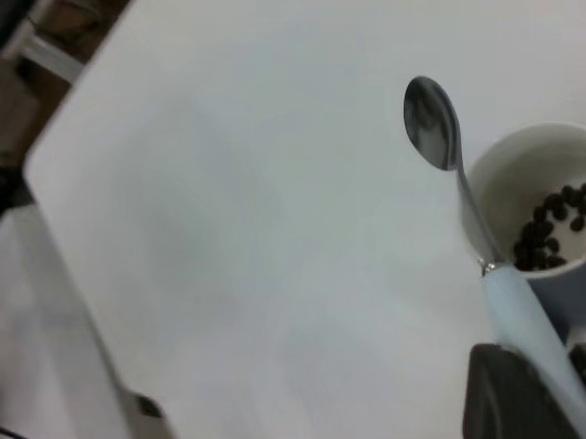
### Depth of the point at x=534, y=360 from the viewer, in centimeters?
Roughly 12.3cm

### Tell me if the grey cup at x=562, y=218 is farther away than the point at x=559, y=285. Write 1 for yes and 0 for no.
1

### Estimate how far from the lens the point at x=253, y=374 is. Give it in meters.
Roughly 0.495m

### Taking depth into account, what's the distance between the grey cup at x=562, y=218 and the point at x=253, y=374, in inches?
Roughly 9.8in

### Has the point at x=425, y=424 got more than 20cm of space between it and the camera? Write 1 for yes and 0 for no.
1

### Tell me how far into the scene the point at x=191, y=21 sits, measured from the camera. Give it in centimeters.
Roughly 69.1cm

